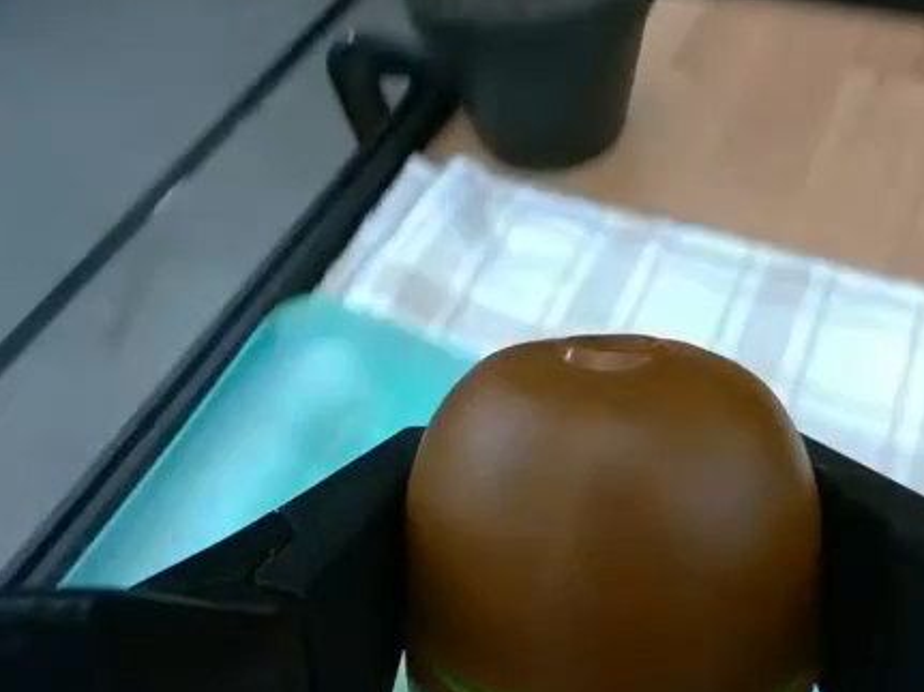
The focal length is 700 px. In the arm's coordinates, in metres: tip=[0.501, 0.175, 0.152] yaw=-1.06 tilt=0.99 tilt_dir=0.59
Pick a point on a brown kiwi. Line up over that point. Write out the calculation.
Brown kiwi: pixel (612, 525)
Spot straight below the gripper: (602, 463)
Gap right in the picture ≈ 0.002 m
Gap up in the picture ≈ -0.024 m
Picture right, in the arm's axes = (cos(yaw), sin(yaw)) = (cos(-1.06), sin(-1.06)) = (0.489, -0.872)
Picture up, in the arm's axes = (-sin(yaw), cos(yaw)) = (0.872, 0.489)
Move = gap right · picture right + gap up · picture up = 0.002 · (0.489, -0.872) + (-0.024) · (0.872, 0.489) = (-0.020, -0.013) m
Target = tip + move = (0.501, 0.175) + (-0.020, -0.013) = (0.481, 0.162) m
Distance to move = √((-0.020)² + (-0.013)²) = 0.024 m
Lined up to begin with (within 0.02 m)? 0.024 ≥ 0.02, so no
